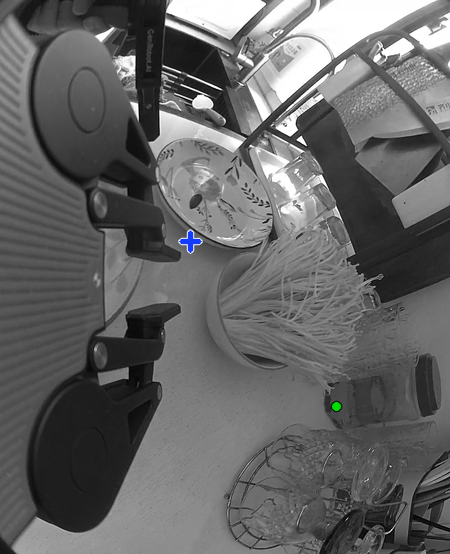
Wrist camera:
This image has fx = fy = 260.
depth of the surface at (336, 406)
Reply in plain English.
About 0.331 m from the camera.
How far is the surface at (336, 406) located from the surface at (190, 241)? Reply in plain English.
It comes to 0.315 m.
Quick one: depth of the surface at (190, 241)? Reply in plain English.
Around 0.300 m.
